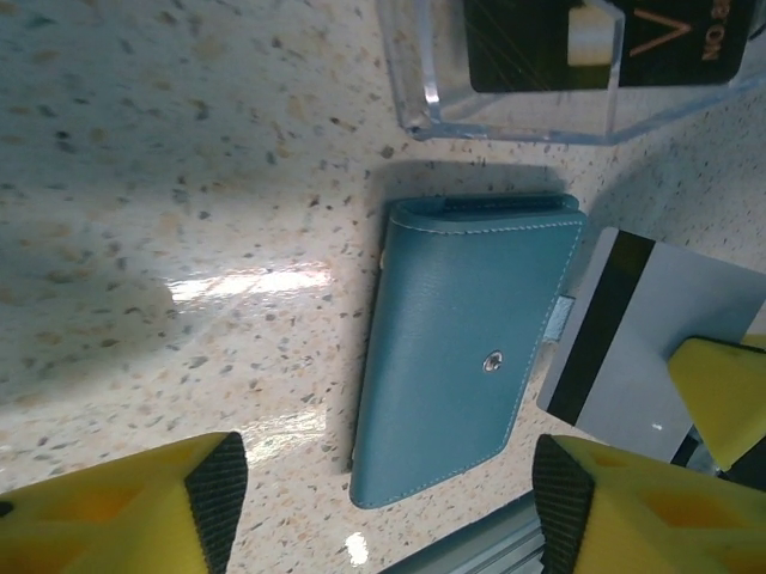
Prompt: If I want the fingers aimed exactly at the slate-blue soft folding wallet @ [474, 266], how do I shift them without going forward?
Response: 0.9 inches right and 0.7 inches up in the gripper's frame.

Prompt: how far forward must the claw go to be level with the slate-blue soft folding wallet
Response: Looks like 2.1 inches.

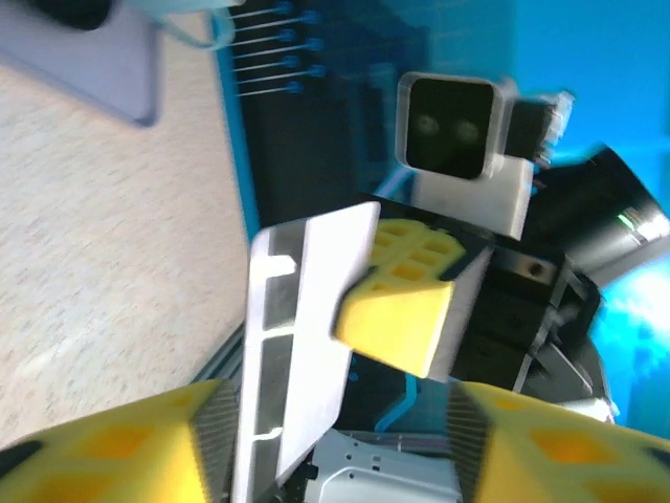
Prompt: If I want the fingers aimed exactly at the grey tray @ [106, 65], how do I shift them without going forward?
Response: 8.5 inches left and 2.2 inches up in the gripper's frame.

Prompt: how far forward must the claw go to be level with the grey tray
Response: Looks like 13.0 inches.

